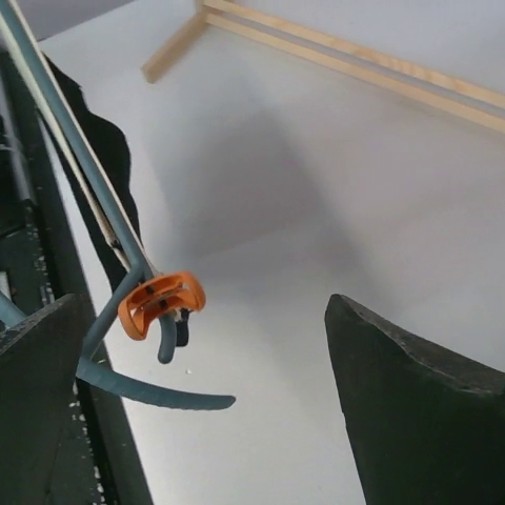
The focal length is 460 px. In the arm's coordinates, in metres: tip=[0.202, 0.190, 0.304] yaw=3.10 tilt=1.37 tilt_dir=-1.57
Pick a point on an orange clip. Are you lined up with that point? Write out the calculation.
Orange clip: at (170, 291)
Spot straight below the gripper: (279, 417)
Offset right in the image: about -0.021 m
Offset up in the image: about 0.017 m
Image right, in the arm's axes = (cos(yaw), sin(yaw)) = (cos(3.10), sin(3.10)) = (-0.999, 0.042)
Image up, in the arm's axes = (-sin(yaw), cos(yaw)) = (-0.042, -0.999)
Move = offset right * image right + offset up * image up = -0.021 * (-0.999, 0.042) + 0.017 * (-0.042, -0.999) = (0.020, -0.018) m
Goal = tip + move = (0.202, 0.190) + (0.020, -0.018) = (0.222, 0.172) m
Distance to move = sqrt(0.020^2 + (-0.018)^2) = 0.027 m
Lined up (within 0.02 m)? 0.027 >= 0.02, so no
